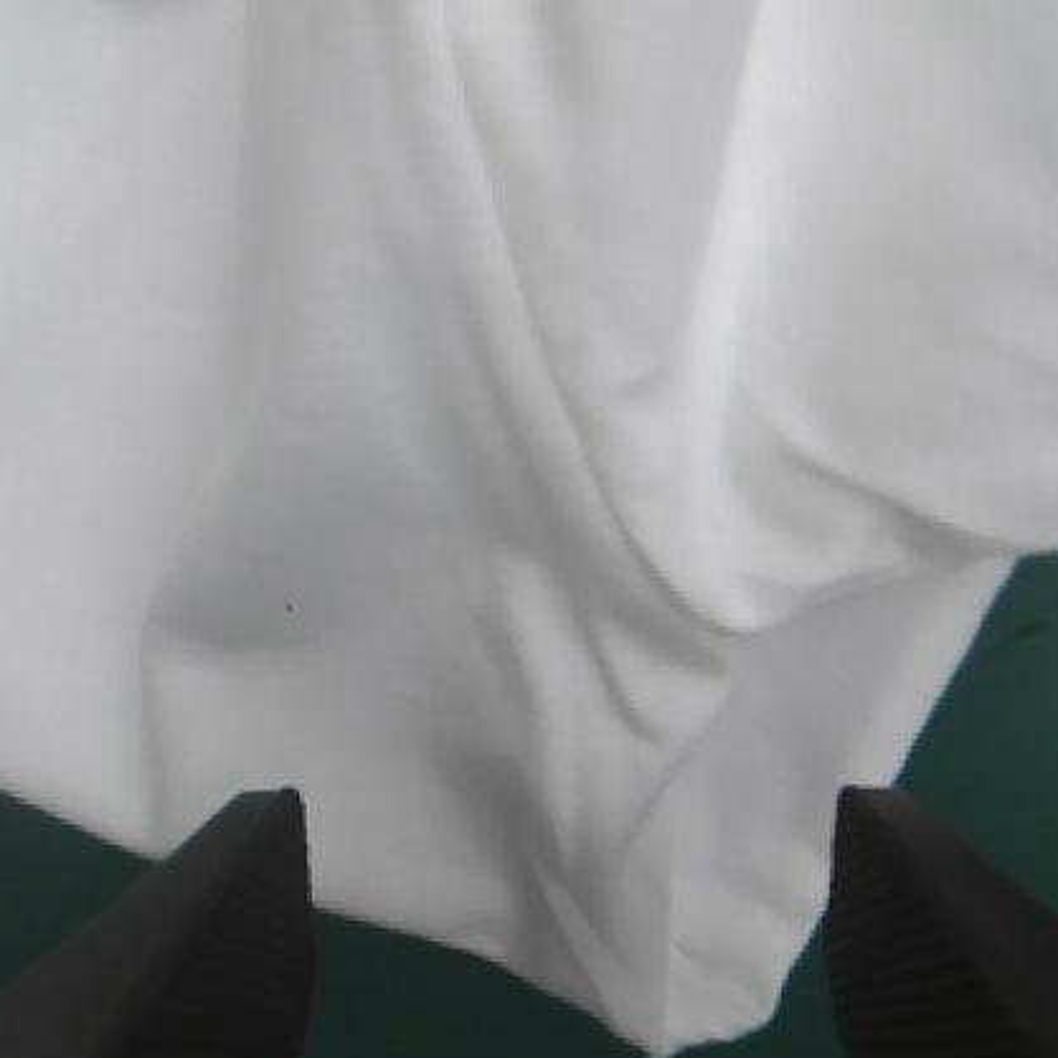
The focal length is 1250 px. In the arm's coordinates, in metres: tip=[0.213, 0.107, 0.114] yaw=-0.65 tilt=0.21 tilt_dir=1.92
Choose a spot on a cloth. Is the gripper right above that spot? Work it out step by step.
Cloth: pixel (506, 424)
Spot straight below the gripper: (591, 780)
Offset right in the image ~ -0.008 m
Offset up in the image ~ 0.043 m
Image right, in the arm's axes = (cos(yaw), sin(yaw)) = (cos(-0.65), sin(-0.65)) = (0.796, -0.605)
Image up, in the arm's axes = (-sin(yaw), cos(yaw)) = (0.605, 0.796)
Move = offset right * image right + offset up * image up = -0.008 * (0.796, -0.605) + 0.043 * (0.605, 0.796) = (0.020, 0.039) m
Target = tip + move = (0.213, 0.107) + (0.020, 0.039) = (0.233, 0.146) m
Distance to move = sqrt(0.020**2 + 0.039**2) = 0.044 m
Lined up (within 0.02 m)? 0.044 >= 0.02, so no
